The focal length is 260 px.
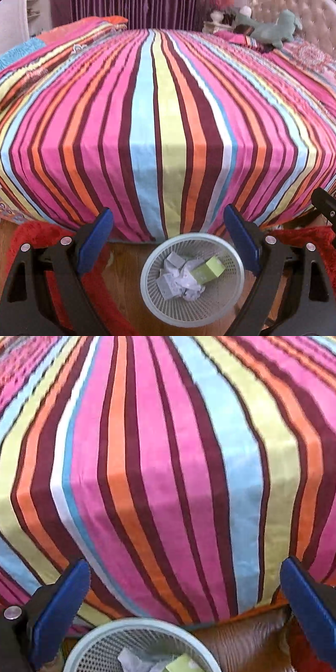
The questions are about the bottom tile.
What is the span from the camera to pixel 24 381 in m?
0.391

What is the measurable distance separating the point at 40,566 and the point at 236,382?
1.002 ft

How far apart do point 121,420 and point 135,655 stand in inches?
16.09

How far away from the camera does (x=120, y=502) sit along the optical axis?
0.217 meters

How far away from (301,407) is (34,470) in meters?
0.273

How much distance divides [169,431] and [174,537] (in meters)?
0.098

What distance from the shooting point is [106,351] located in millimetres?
398

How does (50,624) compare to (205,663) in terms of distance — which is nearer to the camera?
(50,624)

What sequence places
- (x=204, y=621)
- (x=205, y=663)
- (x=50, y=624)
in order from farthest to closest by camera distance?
1. (x=204, y=621)
2. (x=205, y=663)
3. (x=50, y=624)

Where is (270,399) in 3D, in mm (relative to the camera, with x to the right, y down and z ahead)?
(103, -104, 229)

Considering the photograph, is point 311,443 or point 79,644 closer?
point 311,443

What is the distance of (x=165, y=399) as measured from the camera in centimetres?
24.9

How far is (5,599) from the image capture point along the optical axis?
319 millimetres

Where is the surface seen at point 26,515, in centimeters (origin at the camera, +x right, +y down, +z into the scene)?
(-13.7, 1.3, 22.2)

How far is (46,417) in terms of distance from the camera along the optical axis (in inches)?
10.72

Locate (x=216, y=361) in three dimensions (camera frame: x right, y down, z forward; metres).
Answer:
(0.062, -0.188, 0.299)

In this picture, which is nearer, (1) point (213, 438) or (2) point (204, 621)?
(1) point (213, 438)

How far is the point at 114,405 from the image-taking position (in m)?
0.257

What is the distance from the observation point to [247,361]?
0.290 metres

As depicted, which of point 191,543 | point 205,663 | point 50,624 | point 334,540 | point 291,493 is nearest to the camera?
point 50,624

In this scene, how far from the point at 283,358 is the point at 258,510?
0.766ft

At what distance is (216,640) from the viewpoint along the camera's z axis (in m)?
0.530
